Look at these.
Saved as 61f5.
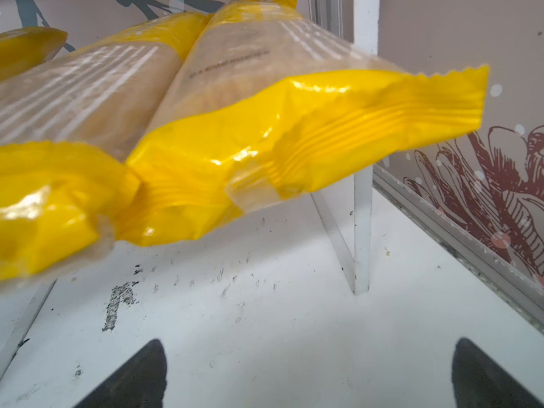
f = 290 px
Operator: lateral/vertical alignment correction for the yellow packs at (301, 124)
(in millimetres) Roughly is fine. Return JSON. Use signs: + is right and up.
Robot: {"right_mm": -1, "up_mm": 70}
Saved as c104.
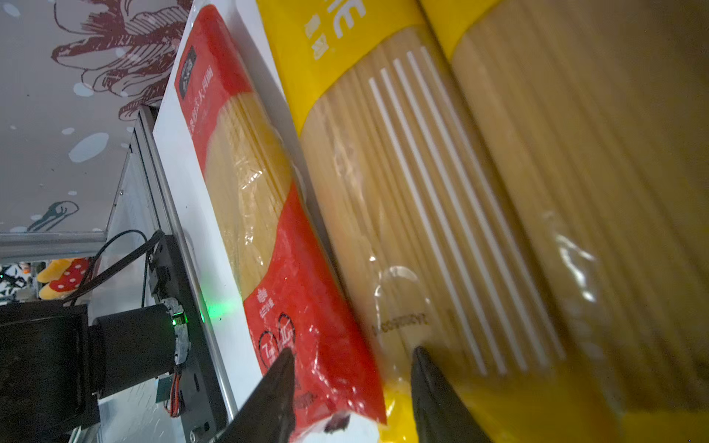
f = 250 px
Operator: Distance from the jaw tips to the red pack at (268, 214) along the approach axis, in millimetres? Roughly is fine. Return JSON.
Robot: {"result_mm": 62}
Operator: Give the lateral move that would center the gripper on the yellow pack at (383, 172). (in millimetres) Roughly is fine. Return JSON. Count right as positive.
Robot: {"right_mm": 14}
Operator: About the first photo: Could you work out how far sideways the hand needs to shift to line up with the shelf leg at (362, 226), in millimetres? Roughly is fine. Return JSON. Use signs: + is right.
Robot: {"right_mm": 37}
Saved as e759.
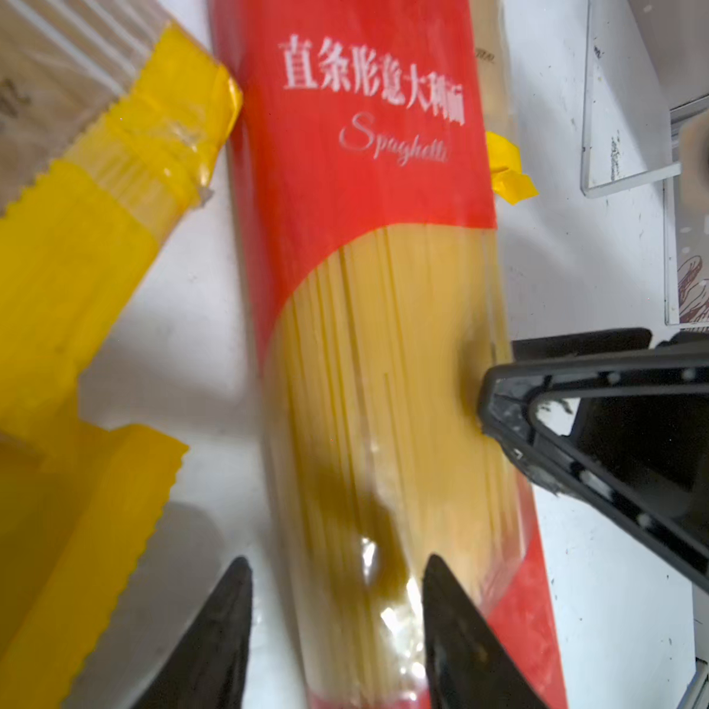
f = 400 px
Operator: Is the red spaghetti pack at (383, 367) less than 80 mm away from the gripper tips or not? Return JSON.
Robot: {"result": true}
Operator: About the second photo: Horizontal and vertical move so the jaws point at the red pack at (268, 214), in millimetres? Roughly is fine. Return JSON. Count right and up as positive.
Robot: {"right_mm": -45, "up_mm": 27}
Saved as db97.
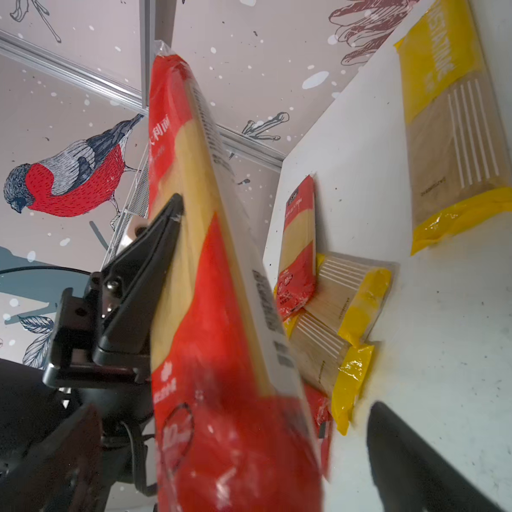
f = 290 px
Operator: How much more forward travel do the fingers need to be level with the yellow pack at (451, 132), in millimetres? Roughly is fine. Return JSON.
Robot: {"result_mm": 223}
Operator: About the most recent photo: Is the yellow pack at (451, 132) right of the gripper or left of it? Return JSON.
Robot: {"result": "right"}
